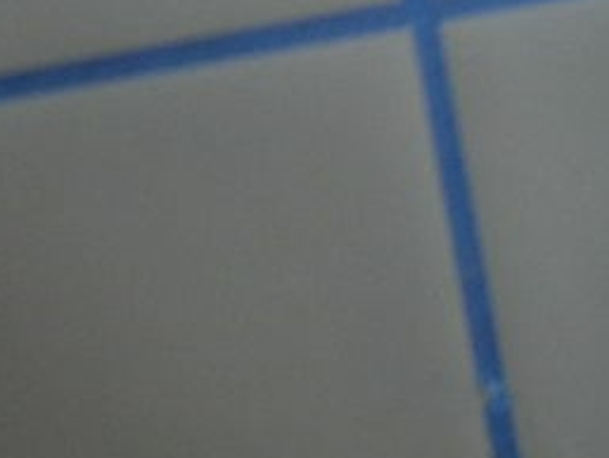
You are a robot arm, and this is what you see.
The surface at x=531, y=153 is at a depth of 37.3 centimeters.
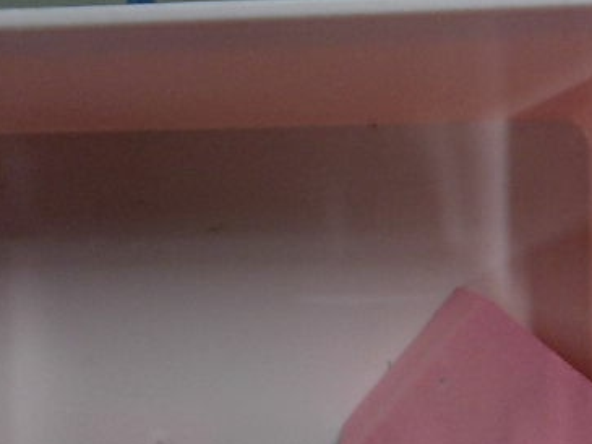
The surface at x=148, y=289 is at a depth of 27.1 centimeters.
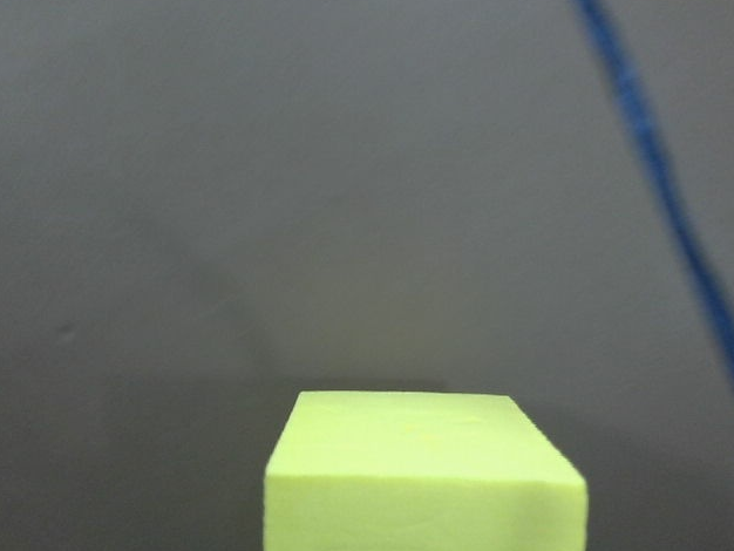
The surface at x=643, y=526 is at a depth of 18.5 centimeters.
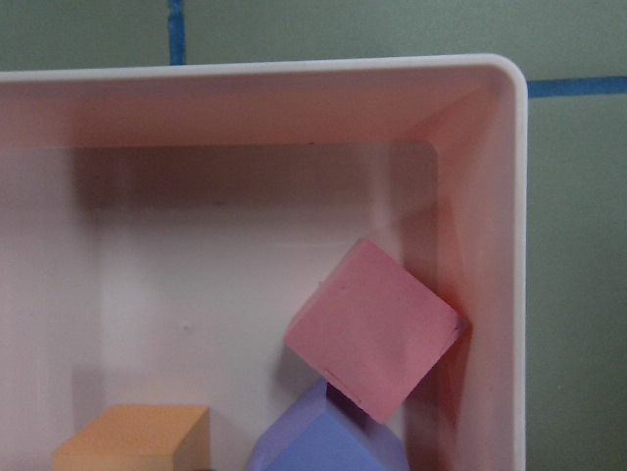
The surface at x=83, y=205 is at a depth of 28.1 centimeters.
